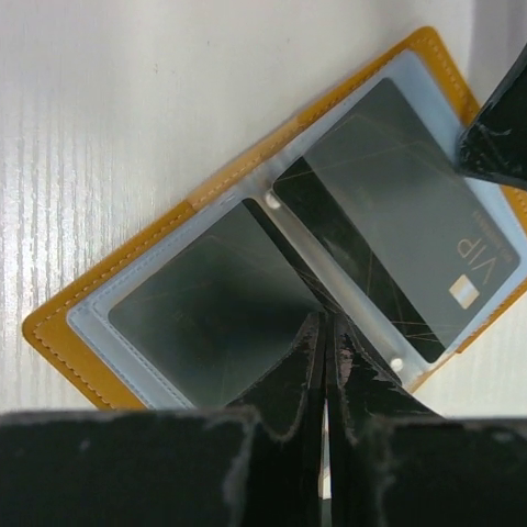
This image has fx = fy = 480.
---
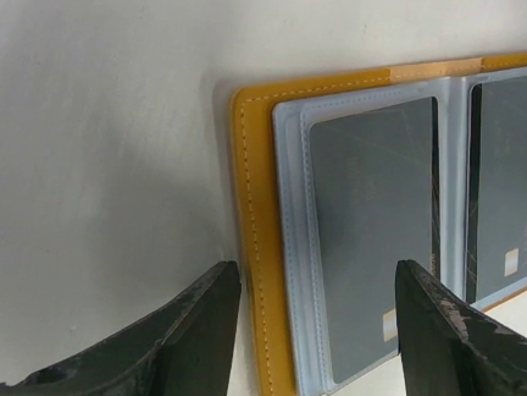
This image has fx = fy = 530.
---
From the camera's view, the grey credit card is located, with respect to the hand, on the right.
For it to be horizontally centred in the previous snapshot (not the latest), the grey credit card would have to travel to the left.
